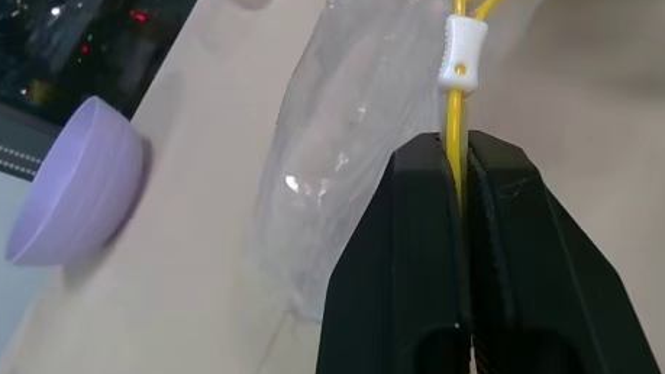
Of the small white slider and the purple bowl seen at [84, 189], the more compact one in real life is the small white slider.
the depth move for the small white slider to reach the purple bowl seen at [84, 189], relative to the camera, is farther
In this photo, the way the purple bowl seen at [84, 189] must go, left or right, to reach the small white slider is right.
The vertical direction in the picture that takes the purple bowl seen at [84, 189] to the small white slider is up.
